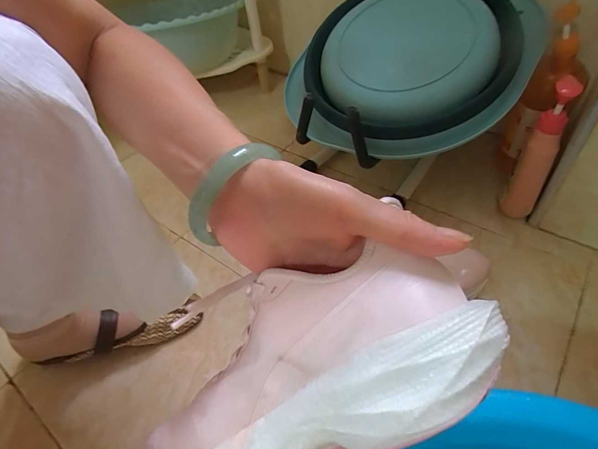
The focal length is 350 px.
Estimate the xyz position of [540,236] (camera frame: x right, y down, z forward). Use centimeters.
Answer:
(40.1, 2.0, 56.8)

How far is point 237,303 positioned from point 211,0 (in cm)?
86.2

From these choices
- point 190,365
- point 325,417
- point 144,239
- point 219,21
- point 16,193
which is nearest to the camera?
point 325,417

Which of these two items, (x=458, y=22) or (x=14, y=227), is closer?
(x=14, y=227)

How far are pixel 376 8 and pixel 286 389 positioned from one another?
65.0cm

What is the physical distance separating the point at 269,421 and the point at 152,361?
1.277 ft

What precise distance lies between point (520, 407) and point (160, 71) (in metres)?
0.36

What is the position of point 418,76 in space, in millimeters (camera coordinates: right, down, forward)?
(179, -220, 514)

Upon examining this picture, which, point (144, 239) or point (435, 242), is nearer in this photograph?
point (435, 242)

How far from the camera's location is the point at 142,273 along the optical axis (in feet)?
1.05

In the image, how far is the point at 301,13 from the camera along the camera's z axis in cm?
87.6

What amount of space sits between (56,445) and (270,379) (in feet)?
1.40

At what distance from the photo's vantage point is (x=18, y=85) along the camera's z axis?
196mm

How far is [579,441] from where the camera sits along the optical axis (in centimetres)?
25.3

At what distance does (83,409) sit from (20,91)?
43.2cm

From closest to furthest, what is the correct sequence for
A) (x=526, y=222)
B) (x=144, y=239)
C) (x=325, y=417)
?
(x=325, y=417) → (x=144, y=239) → (x=526, y=222)

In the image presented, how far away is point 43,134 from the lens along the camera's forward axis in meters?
0.21

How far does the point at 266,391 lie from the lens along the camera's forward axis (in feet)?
0.60

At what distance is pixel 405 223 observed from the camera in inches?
6.63

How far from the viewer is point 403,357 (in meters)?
0.15

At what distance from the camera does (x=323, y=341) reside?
0.567ft

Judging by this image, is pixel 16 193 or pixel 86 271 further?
pixel 86 271

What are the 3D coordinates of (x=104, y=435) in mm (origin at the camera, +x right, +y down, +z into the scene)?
(-235, 256, 452)
